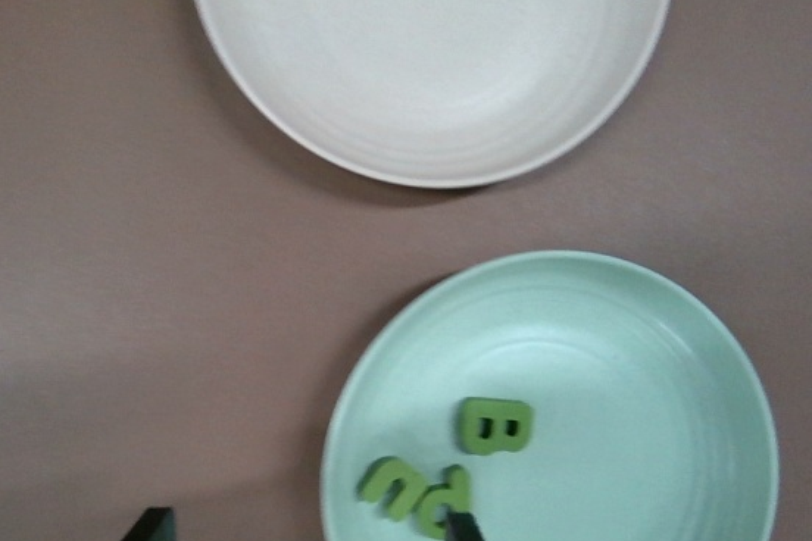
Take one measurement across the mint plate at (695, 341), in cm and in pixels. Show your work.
True size ≈ 19.5 cm
Edge pixels: (321, 479), (775, 431)
Size in pixels = sqrt((775 - 321)^2 + (479 - 431)^2) = 457 px
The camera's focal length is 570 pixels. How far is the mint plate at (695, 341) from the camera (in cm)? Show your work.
Depth = focal length * true size / size in pixels = 570 * 19.5 / 457 = 24.3 cm
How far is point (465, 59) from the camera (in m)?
0.251
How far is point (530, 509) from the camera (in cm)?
26.2
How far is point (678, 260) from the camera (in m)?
0.266
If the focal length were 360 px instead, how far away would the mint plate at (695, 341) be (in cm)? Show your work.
Depth = focal length * true size / size in pixels = 360 * 19.5 / 457 = 15.4 cm
